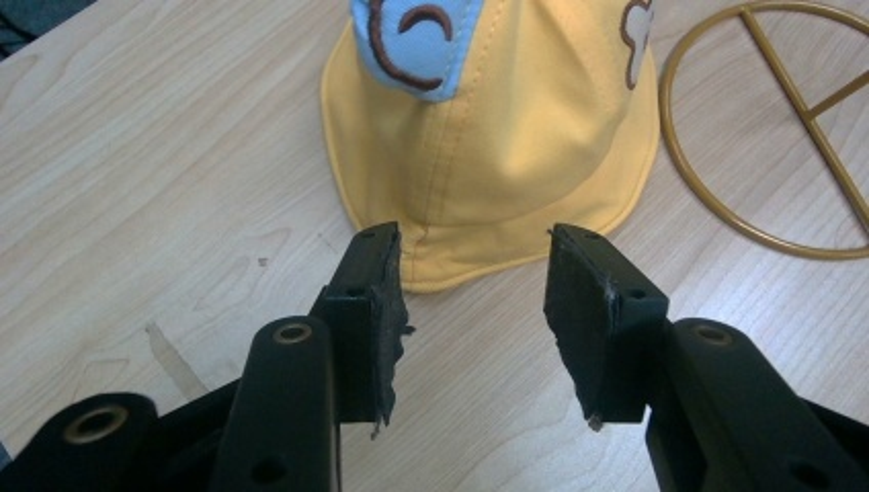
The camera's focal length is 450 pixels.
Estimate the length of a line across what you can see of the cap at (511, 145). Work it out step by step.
Real size ≈ 17.4 cm
Endpoints: (326, 145), (656, 145)
Size in pixels = 656 - 326 = 330 px
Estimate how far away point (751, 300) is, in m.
0.220
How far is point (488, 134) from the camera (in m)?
0.151
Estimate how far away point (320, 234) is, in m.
0.231
